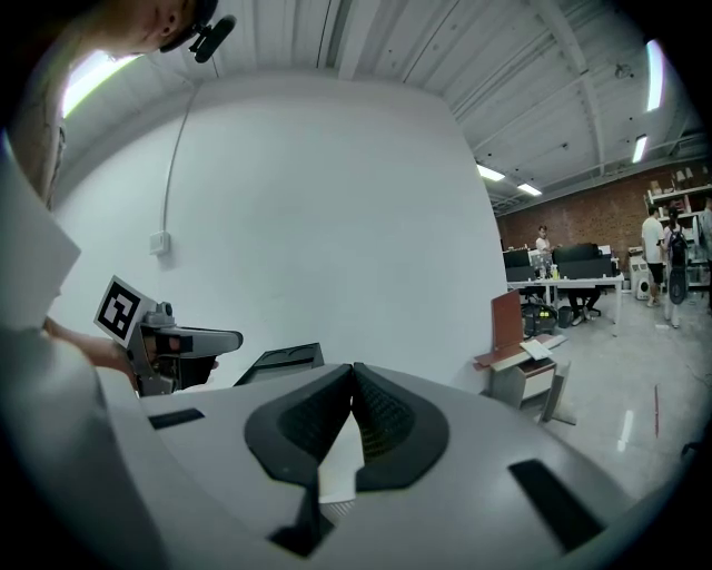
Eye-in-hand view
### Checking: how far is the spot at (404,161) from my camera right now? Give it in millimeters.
811 mm.

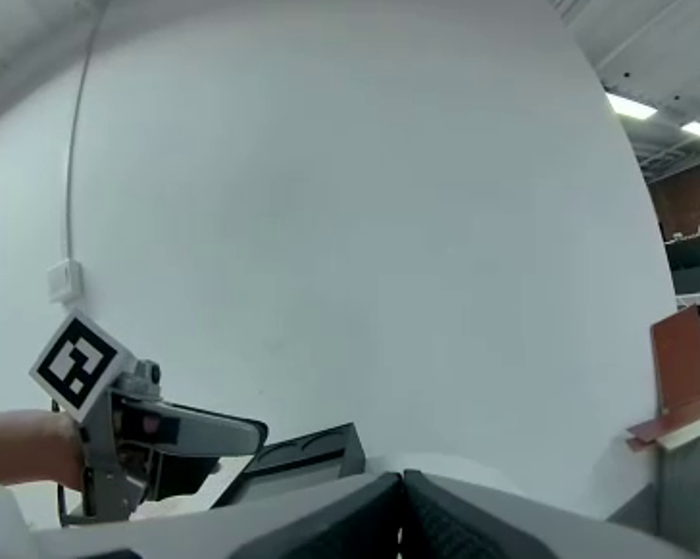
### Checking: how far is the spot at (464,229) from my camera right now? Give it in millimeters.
726 mm.

